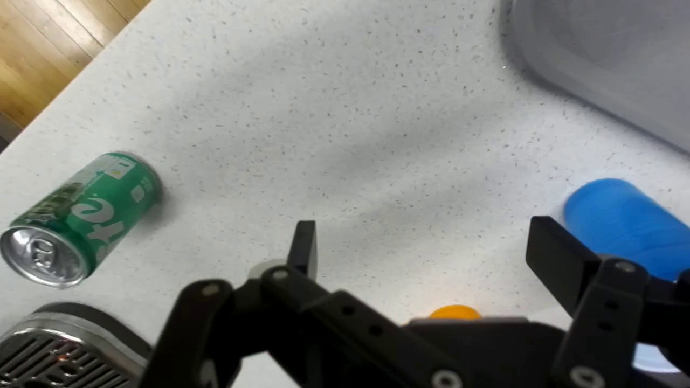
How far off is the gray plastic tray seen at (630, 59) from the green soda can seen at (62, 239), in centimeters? About 38.3 centimetres.
